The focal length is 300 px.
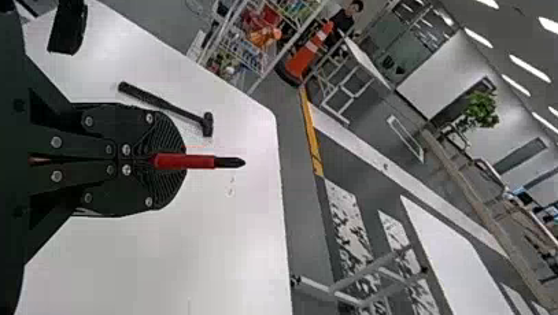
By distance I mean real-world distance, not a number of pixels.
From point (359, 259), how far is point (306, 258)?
0.533 metres

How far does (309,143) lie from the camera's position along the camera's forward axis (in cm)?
283.9

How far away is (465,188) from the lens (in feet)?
20.286

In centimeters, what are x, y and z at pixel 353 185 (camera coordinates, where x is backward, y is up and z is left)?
(-282.0, -26.6, -69.9)

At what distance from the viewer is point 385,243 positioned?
8.203ft

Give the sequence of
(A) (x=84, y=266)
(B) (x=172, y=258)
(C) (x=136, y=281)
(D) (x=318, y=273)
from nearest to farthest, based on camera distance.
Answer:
(A) (x=84, y=266)
(C) (x=136, y=281)
(B) (x=172, y=258)
(D) (x=318, y=273)

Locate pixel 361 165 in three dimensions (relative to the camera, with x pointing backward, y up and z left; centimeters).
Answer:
(-331.2, -8.4, -91.2)

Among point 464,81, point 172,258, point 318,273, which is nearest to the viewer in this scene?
point 172,258

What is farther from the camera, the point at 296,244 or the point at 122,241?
the point at 296,244

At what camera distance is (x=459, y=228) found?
4314 millimetres

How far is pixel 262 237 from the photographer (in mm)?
580

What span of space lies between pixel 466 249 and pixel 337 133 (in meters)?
2.258

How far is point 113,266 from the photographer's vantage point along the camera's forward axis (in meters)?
0.376

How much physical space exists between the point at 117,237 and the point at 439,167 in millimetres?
6860

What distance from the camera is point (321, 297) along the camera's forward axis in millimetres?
1610

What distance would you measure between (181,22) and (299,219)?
2.126 meters

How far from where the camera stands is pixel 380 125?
5163mm

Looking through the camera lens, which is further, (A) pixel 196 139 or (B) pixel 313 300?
(B) pixel 313 300

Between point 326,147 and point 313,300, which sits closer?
point 313,300

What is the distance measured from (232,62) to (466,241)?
4.971ft

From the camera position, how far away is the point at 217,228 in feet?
1.719

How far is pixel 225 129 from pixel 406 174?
401.5cm

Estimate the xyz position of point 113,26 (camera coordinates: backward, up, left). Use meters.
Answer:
(-0.713, 0.317, 0.401)
